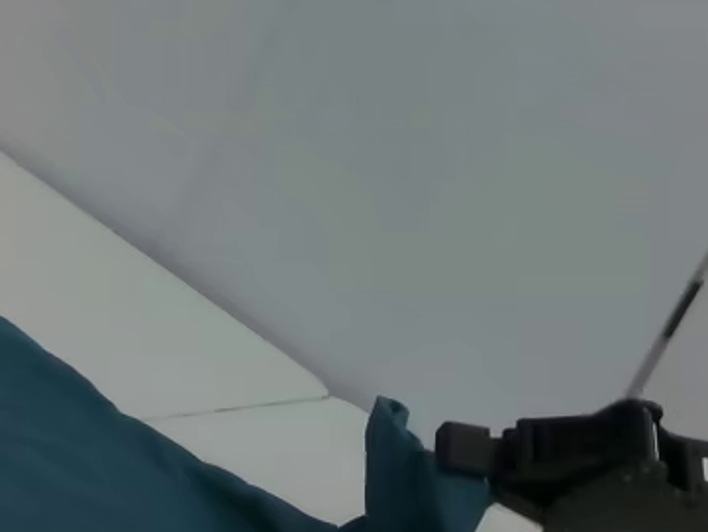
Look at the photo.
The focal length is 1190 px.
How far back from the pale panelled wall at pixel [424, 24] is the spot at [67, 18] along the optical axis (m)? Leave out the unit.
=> 0.143
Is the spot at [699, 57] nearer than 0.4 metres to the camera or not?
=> nope
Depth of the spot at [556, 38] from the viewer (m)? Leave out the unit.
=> 0.887
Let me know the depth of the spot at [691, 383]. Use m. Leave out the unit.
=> 0.842
